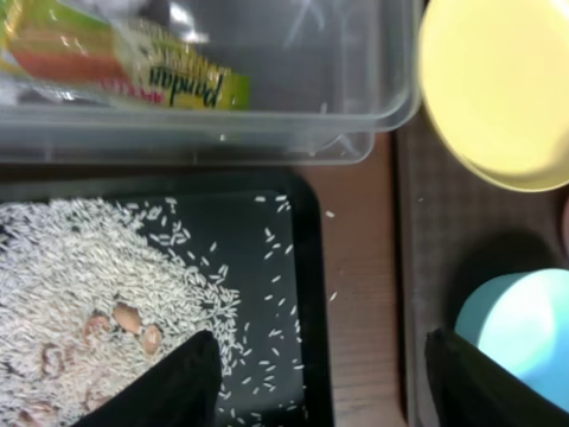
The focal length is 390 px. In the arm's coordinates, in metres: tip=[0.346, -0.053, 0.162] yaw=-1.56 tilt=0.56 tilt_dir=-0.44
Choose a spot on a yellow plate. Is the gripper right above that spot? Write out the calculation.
Yellow plate: at (523, 71)
Going straight down, the gripper lands at: (250, 273)
Gap right in the picture ≈ 0.216 m
Gap up in the picture ≈ 0.161 m
Picture right, in the arm's axes = (cos(yaw), sin(yaw)) = (cos(-1.56), sin(-1.56)) = (0.011, -1.000)
Picture up, in the arm's axes = (-sin(yaw), cos(yaw)) = (1.000, 0.011)
Move = gap right * picture right + gap up * picture up = 0.216 * (0.011, -1.000) + 0.161 * (1.000, 0.011) = (0.163, -0.214) m
New position = tip + move = (0.346, -0.053) + (0.163, -0.214) = (0.509, -0.267) m
Distance to move = sqrt(0.163^2 + (-0.214)^2) = 0.269 m
Lined up (within 0.02 m)? 0.269 >= 0.02, so no
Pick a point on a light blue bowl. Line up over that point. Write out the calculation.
Light blue bowl: at (536, 319)
Going straight down, the gripper lands at: (250, 273)
Gap right in the picture ≈ 0.227 m
Gap up in the picture ≈ -0.040 m
Picture right, in the arm's axes = (cos(yaw), sin(yaw)) = (cos(-1.56), sin(-1.56)) = (0.011, -1.000)
Picture up, in the arm's axes = (-sin(yaw), cos(yaw)) = (1.000, 0.011)
Move = gap right * picture right + gap up * picture up = 0.227 * (0.011, -1.000) + (-0.040) * (1.000, 0.011) = (-0.038, -0.227) m
New position = tip + move = (0.346, -0.053) + (-0.038, -0.227) = (0.308, -0.280) m
Distance to move = sqrt((-0.038)^2 + (-0.227)^2) = 0.230 m
Already lined up (within 0.02 m)? 0.230 >= 0.02, so no
